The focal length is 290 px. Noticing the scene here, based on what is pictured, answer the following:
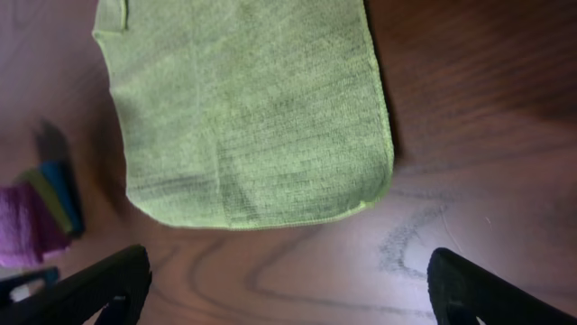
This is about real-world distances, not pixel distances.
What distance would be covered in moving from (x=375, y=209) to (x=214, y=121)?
0.154m

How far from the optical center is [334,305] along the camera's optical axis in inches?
8.67

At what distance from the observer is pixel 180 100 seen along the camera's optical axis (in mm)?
279

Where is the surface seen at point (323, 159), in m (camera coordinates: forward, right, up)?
(0.203, 0.026, 0.001)

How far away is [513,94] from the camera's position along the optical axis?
13.9cm

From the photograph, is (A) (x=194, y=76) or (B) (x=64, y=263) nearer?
(A) (x=194, y=76)

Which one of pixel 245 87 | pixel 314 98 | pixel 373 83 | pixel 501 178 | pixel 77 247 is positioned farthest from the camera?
pixel 77 247

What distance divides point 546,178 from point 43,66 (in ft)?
2.052

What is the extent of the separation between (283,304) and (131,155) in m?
0.236

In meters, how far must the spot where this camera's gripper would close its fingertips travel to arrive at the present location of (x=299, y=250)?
0.141

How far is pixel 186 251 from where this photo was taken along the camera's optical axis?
32.1cm

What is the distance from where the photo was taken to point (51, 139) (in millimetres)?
494

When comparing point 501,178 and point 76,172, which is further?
point 76,172

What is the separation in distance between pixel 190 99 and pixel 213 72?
1.55 inches

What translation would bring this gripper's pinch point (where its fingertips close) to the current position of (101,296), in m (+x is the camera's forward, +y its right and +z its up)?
(-0.023, -0.046, 0.001)

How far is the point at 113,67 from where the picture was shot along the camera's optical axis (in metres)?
0.339

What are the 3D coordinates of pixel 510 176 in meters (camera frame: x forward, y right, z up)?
(0.146, 0.113, -0.008)

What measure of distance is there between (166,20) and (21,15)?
404 millimetres

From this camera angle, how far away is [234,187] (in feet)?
0.832

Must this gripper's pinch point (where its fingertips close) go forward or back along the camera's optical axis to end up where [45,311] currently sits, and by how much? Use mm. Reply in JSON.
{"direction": "back", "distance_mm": 38}

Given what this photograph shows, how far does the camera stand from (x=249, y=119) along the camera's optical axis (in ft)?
0.772

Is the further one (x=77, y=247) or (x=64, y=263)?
(x=64, y=263)

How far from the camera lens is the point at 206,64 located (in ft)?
0.823

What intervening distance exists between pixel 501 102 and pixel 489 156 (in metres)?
0.027

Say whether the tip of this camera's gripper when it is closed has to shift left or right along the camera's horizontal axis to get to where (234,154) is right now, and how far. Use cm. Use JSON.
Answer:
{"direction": "left", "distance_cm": 4.3}

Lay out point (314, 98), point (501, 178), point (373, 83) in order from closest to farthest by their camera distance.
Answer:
point (501, 178)
point (373, 83)
point (314, 98)

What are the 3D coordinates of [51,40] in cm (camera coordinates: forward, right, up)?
(42.7, -34.5, 17.9)
